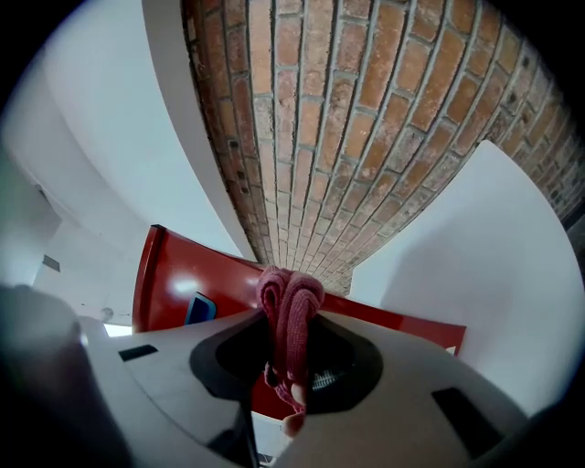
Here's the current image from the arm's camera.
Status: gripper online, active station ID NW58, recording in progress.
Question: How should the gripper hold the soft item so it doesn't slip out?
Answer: Pinch it firmly through several folds.

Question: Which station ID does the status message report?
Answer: NW58

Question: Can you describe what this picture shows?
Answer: A wide-angle view from a gripper shows it holding a bunched pink cloth, with a glossy red object, white surfaces and a brick-patterned surface beyond.

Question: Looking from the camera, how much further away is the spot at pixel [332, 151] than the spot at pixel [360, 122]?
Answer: 0.083 m.

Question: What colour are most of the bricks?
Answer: Reddish-brown.

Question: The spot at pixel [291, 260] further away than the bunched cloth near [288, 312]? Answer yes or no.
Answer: Yes.

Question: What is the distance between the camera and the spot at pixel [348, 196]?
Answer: 0.409 m.

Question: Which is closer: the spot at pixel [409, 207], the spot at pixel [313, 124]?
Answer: The spot at pixel [313, 124].

